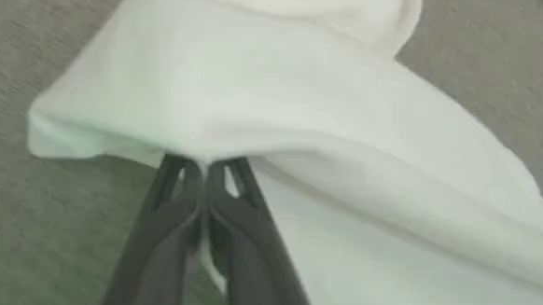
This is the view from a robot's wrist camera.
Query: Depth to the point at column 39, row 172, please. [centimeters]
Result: 11.8 cm
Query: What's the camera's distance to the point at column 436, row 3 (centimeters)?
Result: 21.5 cm
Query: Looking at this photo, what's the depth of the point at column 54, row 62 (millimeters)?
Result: 132 mm
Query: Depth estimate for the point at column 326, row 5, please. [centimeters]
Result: 17.1 cm
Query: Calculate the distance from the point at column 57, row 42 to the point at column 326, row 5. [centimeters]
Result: 9.7 cm
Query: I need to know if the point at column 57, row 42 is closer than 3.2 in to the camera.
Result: no
